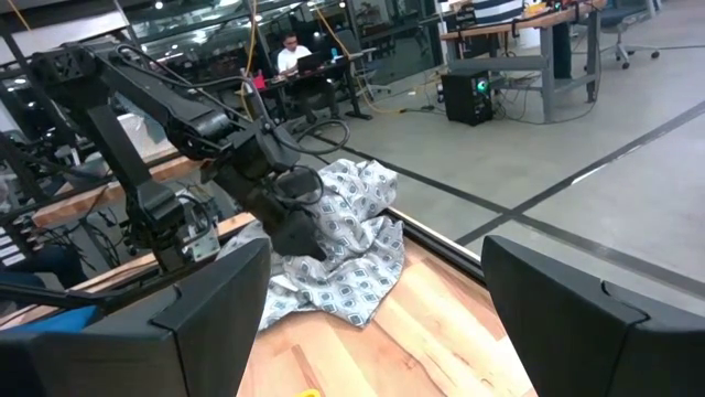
For this image, determine the depth of the surface at x=614, y=20.
about 3556 mm
Along the viewing direction, how far away is the surface at x=622, y=23?
about 3596 mm
Estimate, in the real 3D scene, the distance from the surface at x=622, y=23 to the surface at x=197, y=127.
about 4626 mm
Which has the larger depth value, the surface at x=434, y=121 or the surface at x=207, y=170?
the surface at x=434, y=121
Does the surface at x=366, y=297 or the surface at x=166, y=294 sit farther from the camera?
the surface at x=366, y=297
